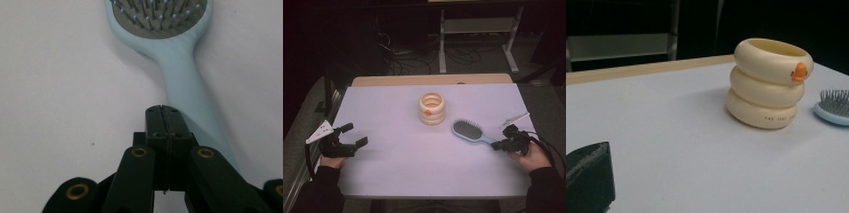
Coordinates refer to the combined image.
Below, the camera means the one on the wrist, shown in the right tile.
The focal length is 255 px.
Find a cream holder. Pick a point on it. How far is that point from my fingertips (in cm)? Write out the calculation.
Where the fingertips would meet: pixel (736, 151), depth ≈ 11.4 cm
Cream holder: pixel (769, 83), depth ≈ 30.7 cm
Forward = object depth - fingertip depth = 30.7 - 11.4 = 19.3 cm
Right of the fingertips ≈ 5.7 cm
Down from the fingertips ≈ -6.9 cm
Straight-line distance = √(forward² + right² + down²) = √(19.3² + 5.7² + (-6.9)²) = 21.3 cm
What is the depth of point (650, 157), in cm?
26.3
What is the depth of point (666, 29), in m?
1.839
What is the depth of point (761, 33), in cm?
144.8
